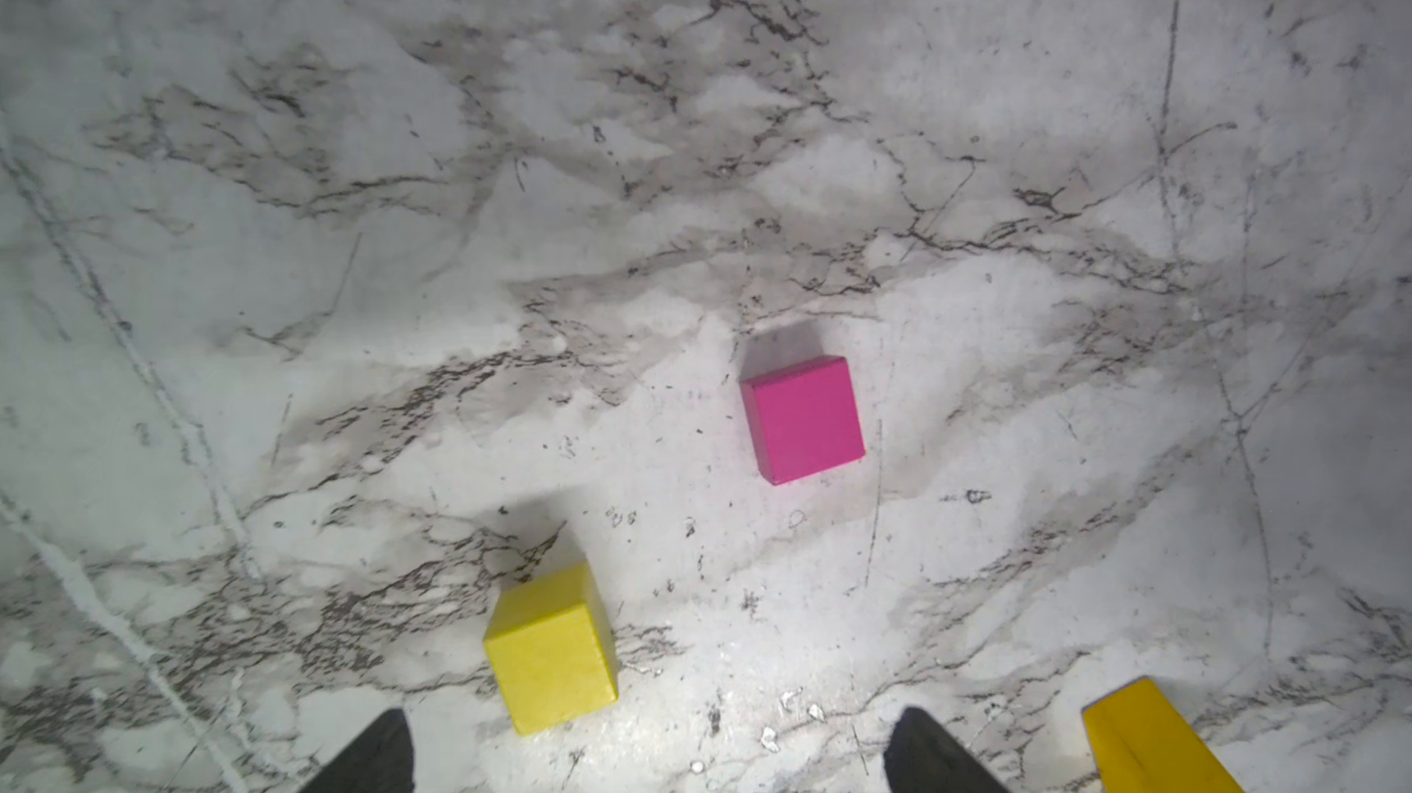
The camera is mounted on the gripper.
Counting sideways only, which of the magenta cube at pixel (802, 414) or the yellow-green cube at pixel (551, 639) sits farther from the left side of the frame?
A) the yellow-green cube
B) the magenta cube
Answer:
B
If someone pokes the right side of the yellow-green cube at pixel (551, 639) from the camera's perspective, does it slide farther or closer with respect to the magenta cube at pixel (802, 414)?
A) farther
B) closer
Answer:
A
